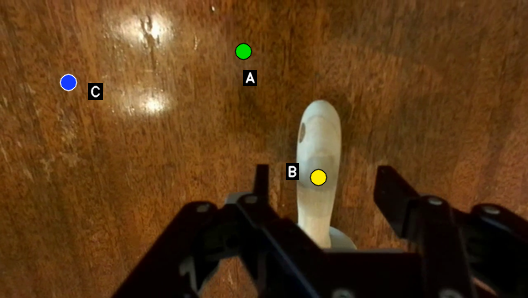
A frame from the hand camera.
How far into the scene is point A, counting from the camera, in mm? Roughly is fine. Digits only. 168
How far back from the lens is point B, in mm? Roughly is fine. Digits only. 155
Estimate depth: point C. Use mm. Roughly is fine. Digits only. 173
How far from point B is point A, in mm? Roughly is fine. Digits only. 80
